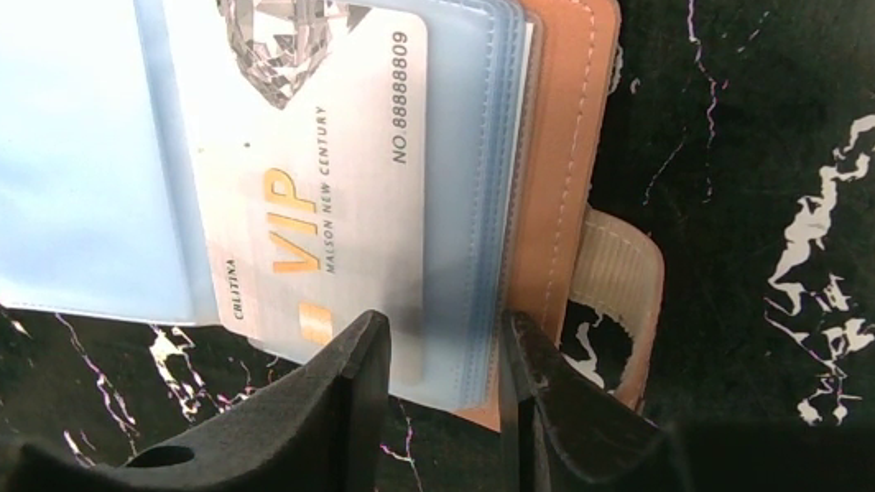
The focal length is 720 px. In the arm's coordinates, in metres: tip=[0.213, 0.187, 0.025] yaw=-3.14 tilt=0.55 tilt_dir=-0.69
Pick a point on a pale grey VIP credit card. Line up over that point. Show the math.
Pale grey VIP credit card: pixel (298, 68)
Where the gripper would land: (447, 314)
Offset right in the image ≈ -0.026 m
Offset up in the image ≈ 0.052 m
Image right, in the arm's axes = (cos(yaw), sin(yaw)) = (cos(-3.14), sin(-3.14)) = (-1.000, -0.002)
Image up, in the arm's axes = (-sin(yaw), cos(yaw)) = (0.002, -1.000)
Move = offset right · image right + offset up · image up = -0.026 · (-1.000, -0.002) + 0.052 · (0.002, -1.000) = (0.026, -0.052) m
Goal = tip + move = (0.213, 0.187) + (0.026, -0.052) = (0.239, 0.135) m
Length of the move = √(0.026² + (-0.052)²) = 0.058 m
Lined up before the move (within 0.02 m)? 0.058 ≥ 0.02, so no
